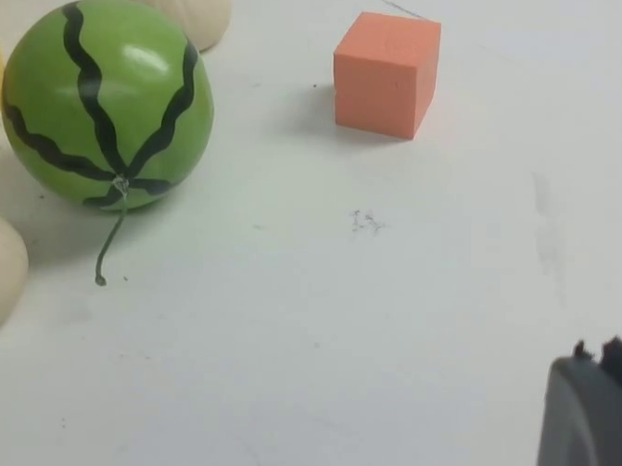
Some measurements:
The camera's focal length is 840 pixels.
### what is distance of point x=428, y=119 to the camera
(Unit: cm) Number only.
34.8

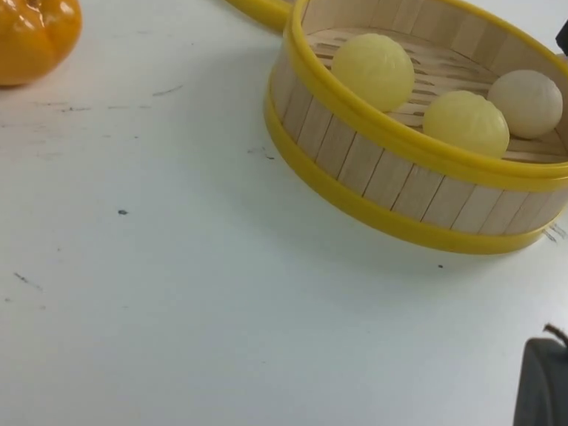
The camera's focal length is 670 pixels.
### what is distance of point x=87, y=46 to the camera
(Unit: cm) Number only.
44.1

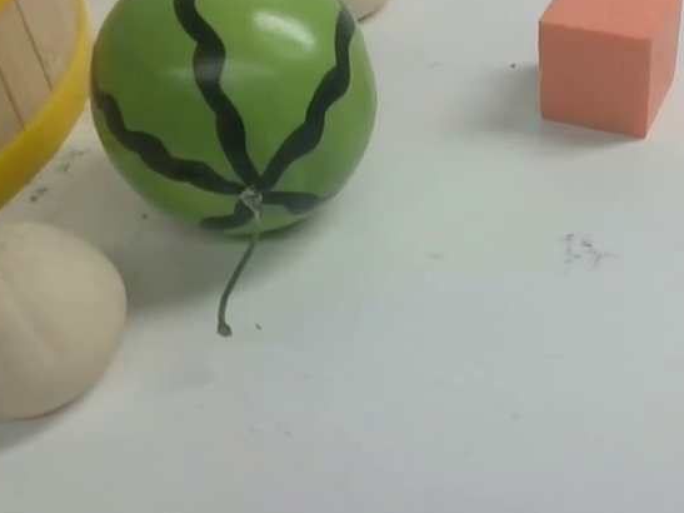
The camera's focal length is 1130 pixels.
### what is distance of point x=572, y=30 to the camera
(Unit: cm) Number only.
31.9

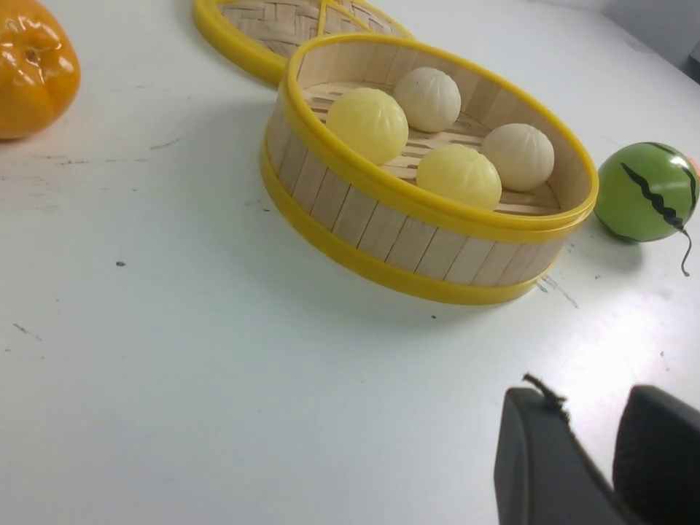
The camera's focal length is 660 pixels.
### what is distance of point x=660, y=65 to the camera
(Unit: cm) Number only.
104.6

